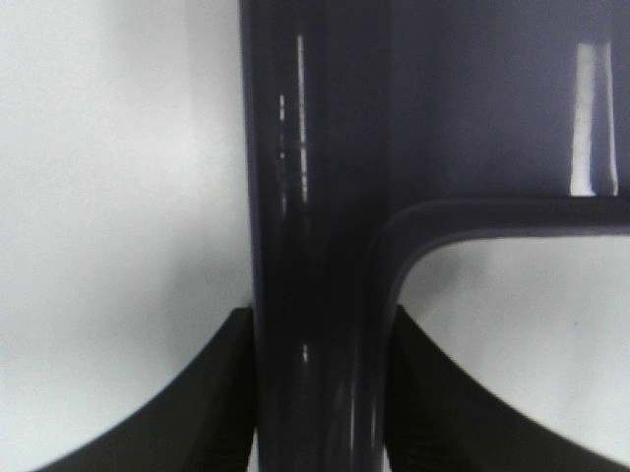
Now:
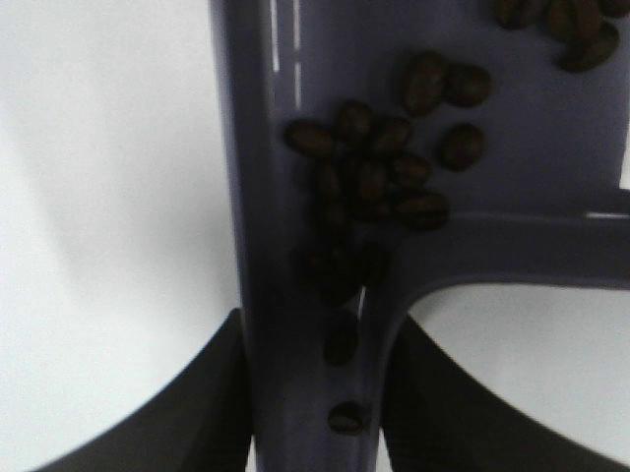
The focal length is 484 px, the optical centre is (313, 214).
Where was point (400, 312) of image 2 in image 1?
on the gripper
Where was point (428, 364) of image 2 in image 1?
on the gripper
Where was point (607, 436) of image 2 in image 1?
out of view
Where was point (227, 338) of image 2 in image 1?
on the gripper
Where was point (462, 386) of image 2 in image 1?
on the gripper
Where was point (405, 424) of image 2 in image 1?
on the gripper
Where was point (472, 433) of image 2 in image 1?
on the gripper
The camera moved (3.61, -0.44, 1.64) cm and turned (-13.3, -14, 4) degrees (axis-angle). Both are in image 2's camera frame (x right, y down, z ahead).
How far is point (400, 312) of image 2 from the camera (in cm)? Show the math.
In image 1: it moves with the camera, so can't triangulate
Depth by eye ≈ 11.2 cm
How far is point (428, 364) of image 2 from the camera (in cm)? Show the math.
In image 1: it moves with the camera, so can't triangulate
Depth by eye ≈ 8.9 cm
